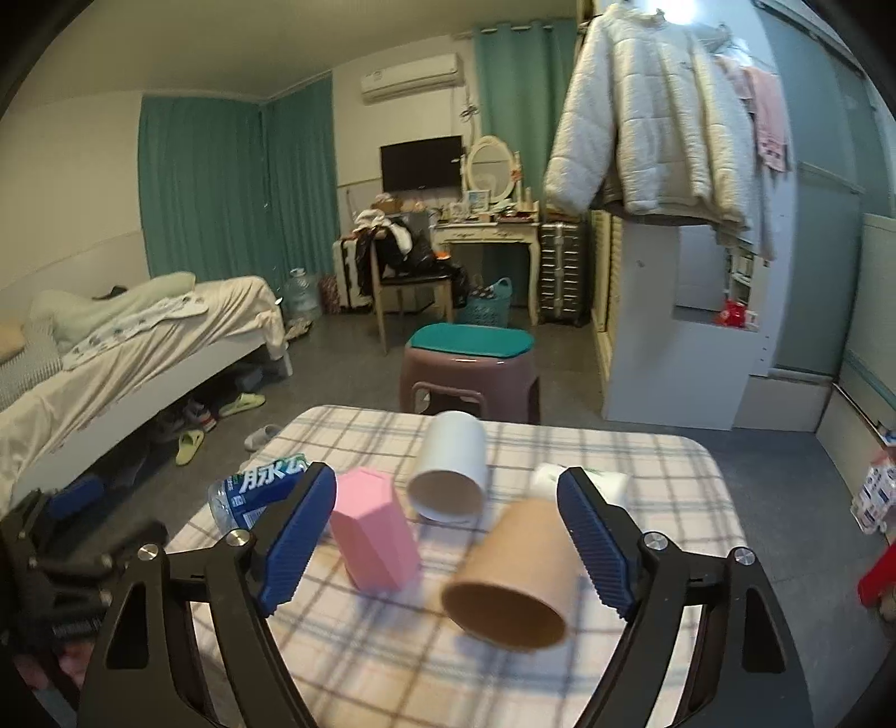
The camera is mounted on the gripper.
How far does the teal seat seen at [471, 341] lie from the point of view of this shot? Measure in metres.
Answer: The camera is 0.847 metres from the teal seat seen at [471, 341].
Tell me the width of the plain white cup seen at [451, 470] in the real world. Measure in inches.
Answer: About 2.6 inches across.
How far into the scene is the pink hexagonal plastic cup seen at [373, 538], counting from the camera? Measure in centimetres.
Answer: It's 21.5 centimetres away.
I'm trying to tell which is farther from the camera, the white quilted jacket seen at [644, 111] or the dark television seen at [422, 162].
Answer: That's the dark television.
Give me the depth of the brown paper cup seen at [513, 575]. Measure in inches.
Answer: Roughly 6.7 inches.
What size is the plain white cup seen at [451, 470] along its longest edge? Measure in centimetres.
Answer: Probably 11.4 centimetres.
